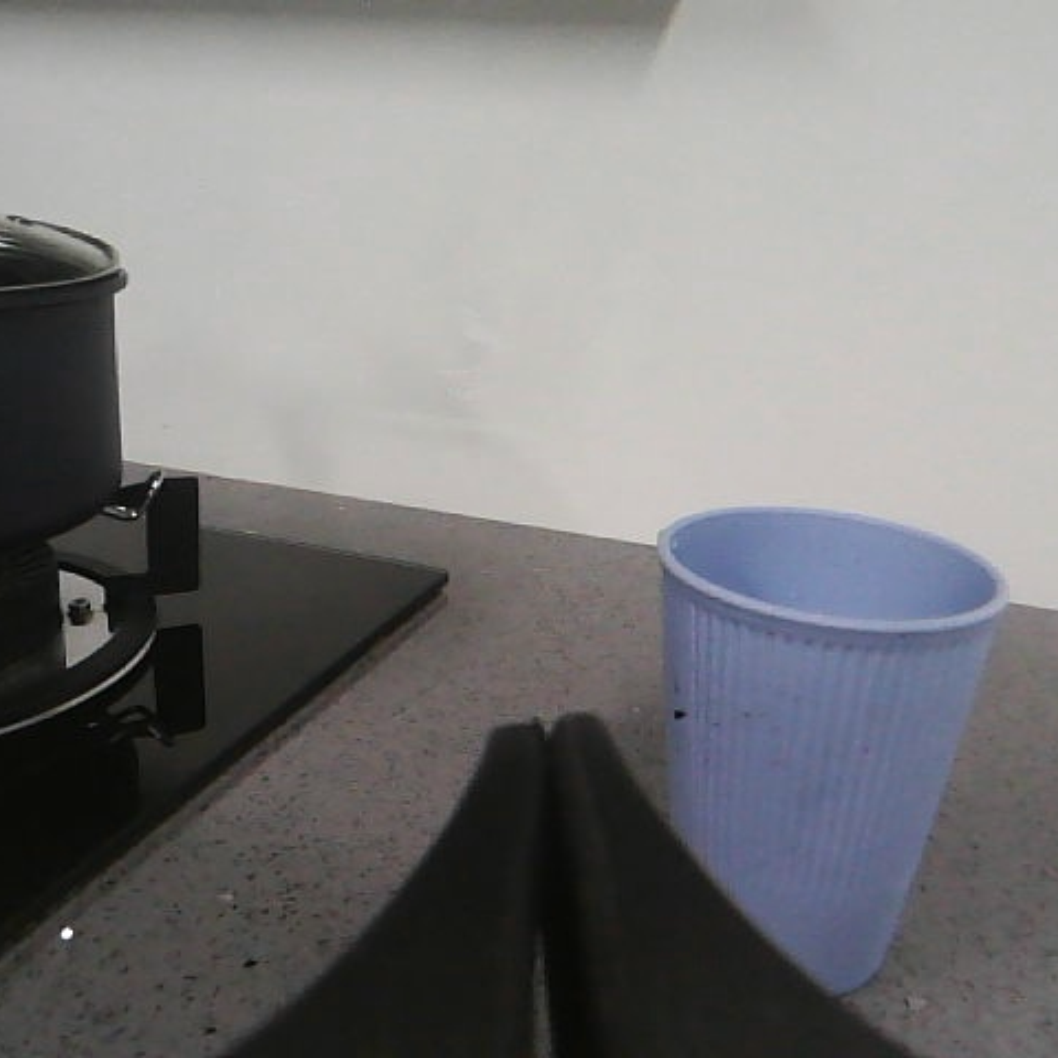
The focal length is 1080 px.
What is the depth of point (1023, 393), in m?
0.532
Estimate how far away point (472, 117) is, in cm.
57.2
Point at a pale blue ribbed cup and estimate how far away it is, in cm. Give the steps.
Location: (827, 633)
Edge pixels: (666, 691), (944, 784)
Apparent size = √((944 − 666)² + (784 − 691)²) = 293 px
Actual size ≈ 6.8 cm
Depth = focal length × actual size ÷ apparent size = 1080 × 6.8 ÷ 293 = 25.1 cm
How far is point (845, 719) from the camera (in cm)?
24.2
